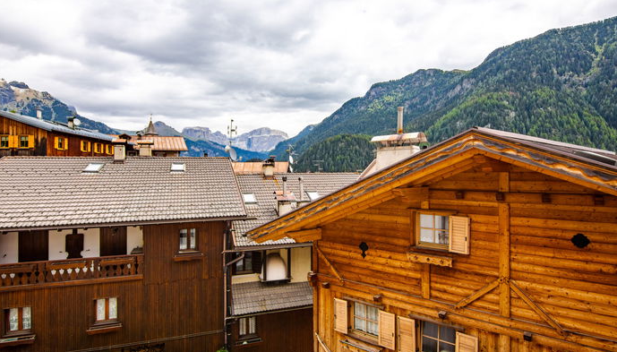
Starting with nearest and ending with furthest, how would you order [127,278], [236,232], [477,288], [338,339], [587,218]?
[587,218] → [477,288] → [338,339] → [127,278] → [236,232]

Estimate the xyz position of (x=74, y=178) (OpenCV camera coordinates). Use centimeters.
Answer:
(-1084, 13, 1526)

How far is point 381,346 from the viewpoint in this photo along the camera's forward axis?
309 inches

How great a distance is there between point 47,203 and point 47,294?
3.45 meters

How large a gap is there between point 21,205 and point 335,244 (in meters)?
12.4

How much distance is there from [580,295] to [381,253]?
3.54 meters

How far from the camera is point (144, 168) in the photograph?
17113 mm

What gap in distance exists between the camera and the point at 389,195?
7201mm

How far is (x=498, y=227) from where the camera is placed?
621 centimetres

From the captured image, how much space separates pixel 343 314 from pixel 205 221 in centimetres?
757

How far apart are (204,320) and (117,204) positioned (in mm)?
6045

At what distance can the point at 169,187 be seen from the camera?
15.6 m

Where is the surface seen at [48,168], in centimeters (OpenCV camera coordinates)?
(-1243, -34, 1572)

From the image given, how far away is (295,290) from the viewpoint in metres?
15.3

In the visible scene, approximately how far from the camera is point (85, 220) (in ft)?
40.4

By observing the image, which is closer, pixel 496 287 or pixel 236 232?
pixel 496 287

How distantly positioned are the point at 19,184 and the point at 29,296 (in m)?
5.00

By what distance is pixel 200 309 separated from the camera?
554 inches

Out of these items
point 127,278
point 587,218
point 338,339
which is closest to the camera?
point 587,218

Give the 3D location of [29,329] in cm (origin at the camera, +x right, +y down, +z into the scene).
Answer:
(-1051, 576, 1244)

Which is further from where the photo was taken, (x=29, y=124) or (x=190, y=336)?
(x=29, y=124)

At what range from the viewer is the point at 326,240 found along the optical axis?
29.2 ft
